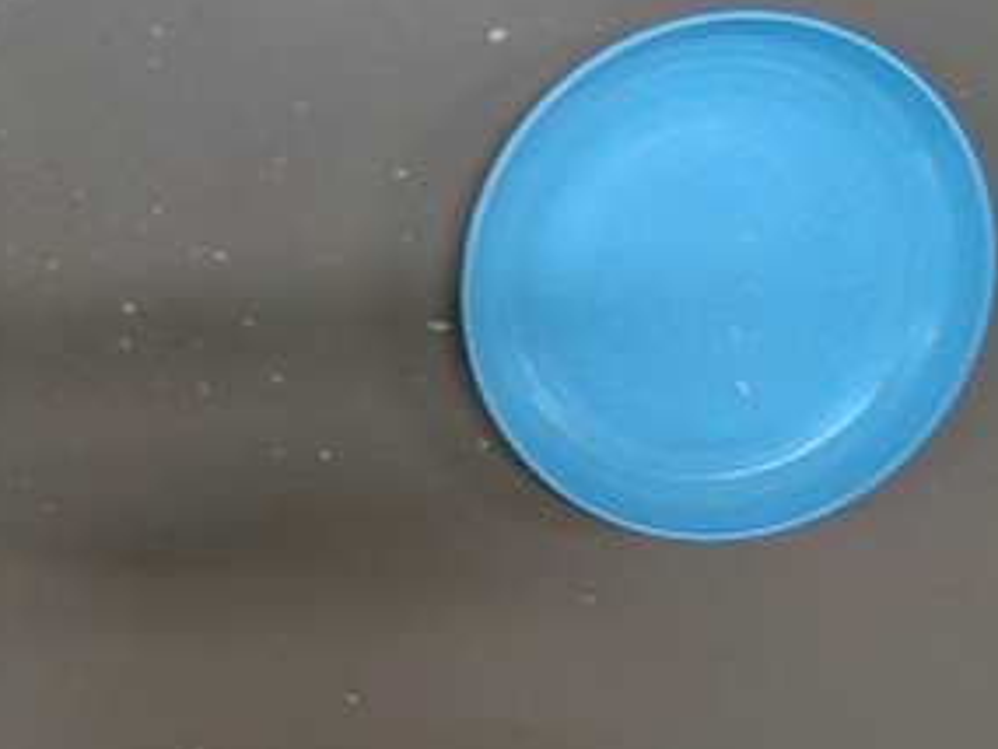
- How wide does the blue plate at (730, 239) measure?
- About 0.197 m.
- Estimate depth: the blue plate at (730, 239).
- 0.516 m from the camera.
